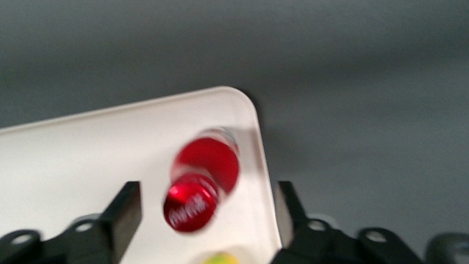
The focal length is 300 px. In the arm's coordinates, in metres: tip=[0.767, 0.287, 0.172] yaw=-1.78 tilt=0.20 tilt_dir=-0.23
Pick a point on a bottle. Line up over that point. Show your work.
Bottle: at (206, 213)
Going straight down, the gripper lands at: (209, 175)
Gap right in the image ≈ -0.002 m
Gap up in the image ≈ -0.021 m
Image right, in the arm's axes = (cos(yaw), sin(yaw)) = (cos(-1.78), sin(-1.78)) = (-0.208, -0.978)
Image up, in the arm's axes = (-sin(yaw), cos(yaw)) = (0.978, -0.208)
Move = gap right × image right + gap up × image up = -0.002 × (-0.208, -0.978) + (-0.021) × (0.978, -0.208) = (-0.020, 0.006) m
Target = tip + move = (0.767, 0.287) + (-0.020, 0.006) = (0.747, 0.293) m
Distance to move = √((-0.020)² + 0.006²) = 0.021 m
Lined up already (within 0.02 m)? 0.021 ≥ 0.02, so no
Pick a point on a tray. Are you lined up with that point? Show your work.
Tray: at (50, 159)
Going straight down, the gripper lands at: (209, 175)
Gap right in the image ≈ -0.180 m
Gap up in the image ≈ -0.009 m (measured parallel to the ground, though from here the point appears above the landing spot)
Image right, in the arm's axes = (cos(yaw), sin(yaw)) = (cos(-1.78), sin(-1.78)) = (-0.208, -0.978)
Image up, in the arm's axes = (-sin(yaw), cos(yaw)) = (0.978, -0.208)
Move = gap right × image right + gap up × image up = -0.180 × (-0.208, -0.978) + (-0.009) × (0.978, -0.208) = (0.029, 0.178) m
Target = tip + move = (0.767, 0.287) + (0.029, 0.178) = (0.796, 0.465) m
Distance to move = √(0.029² + 0.178²) = 0.180 m
Lined up (within 0.02 m)? 0.180 ≥ 0.02, so no
